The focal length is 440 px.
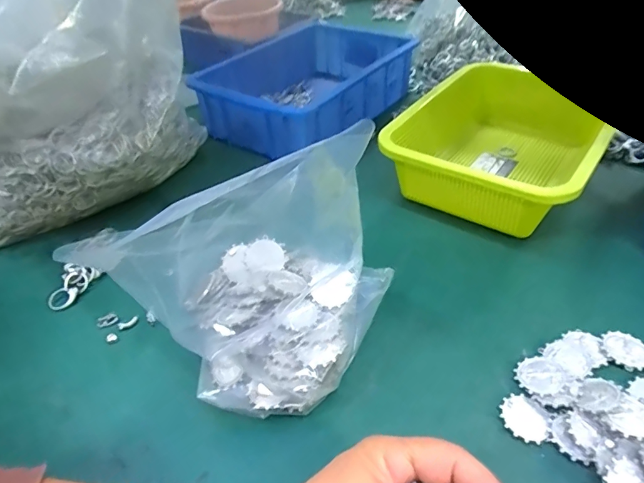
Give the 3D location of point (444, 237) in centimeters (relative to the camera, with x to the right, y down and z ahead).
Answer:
(12.4, -0.4, 44.4)

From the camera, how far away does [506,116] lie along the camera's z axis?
58.8 centimetres

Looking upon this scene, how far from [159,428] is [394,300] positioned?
20.4 cm

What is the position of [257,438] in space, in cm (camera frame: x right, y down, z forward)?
(-4.3, 13.2, 29.5)

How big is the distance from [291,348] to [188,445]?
0.298 feet

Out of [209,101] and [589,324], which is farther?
[209,101]

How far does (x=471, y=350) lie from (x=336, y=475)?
0.579 ft

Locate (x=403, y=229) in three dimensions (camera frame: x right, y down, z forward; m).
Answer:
(0.084, -0.012, 0.447)

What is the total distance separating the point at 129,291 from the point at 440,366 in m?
0.274

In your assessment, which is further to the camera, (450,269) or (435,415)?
(450,269)

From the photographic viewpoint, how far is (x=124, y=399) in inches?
12.54

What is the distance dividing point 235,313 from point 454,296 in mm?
191

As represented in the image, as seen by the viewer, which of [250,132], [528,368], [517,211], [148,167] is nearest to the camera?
[528,368]

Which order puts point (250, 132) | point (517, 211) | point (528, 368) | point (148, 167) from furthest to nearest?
point (250, 132)
point (148, 167)
point (517, 211)
point (528, 368)

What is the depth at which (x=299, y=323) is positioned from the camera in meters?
0.311

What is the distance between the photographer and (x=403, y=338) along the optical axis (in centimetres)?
35.0

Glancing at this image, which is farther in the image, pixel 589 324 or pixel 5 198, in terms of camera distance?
pixel 5 198

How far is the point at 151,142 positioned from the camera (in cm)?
43.9

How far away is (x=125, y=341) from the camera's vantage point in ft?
1.187

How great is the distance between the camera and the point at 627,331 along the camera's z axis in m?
0.339

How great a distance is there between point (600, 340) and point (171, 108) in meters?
0.441

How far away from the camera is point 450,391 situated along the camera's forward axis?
1.027 feet

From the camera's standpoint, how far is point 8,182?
1.337 ft
